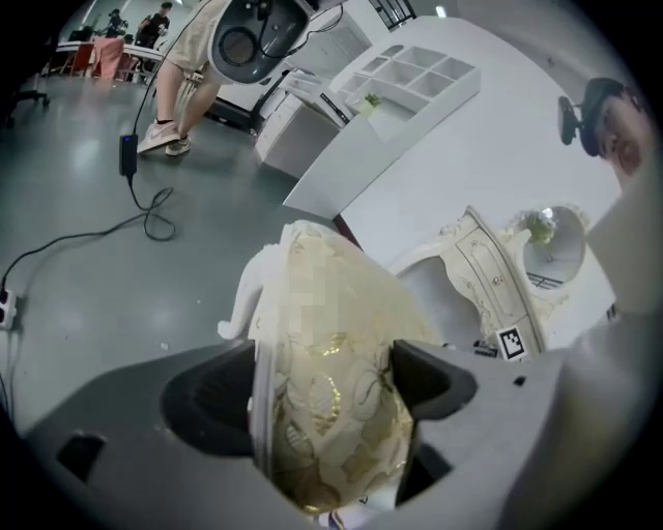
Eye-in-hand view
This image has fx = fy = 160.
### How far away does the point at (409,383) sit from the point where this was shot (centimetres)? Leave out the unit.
8.4

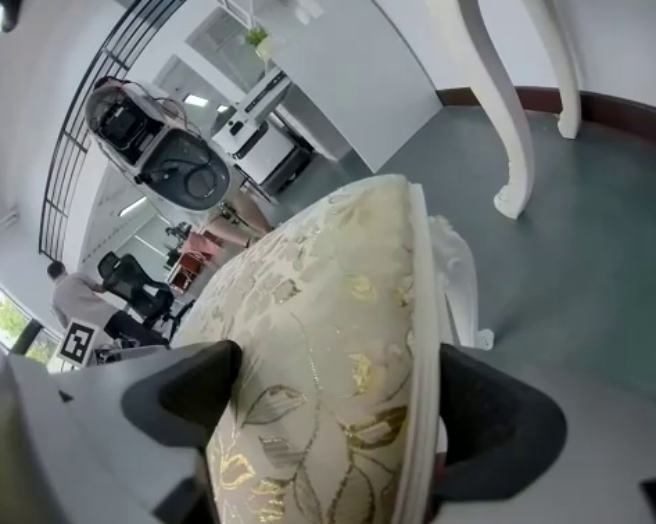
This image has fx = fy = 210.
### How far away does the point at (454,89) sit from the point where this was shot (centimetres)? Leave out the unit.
74.7

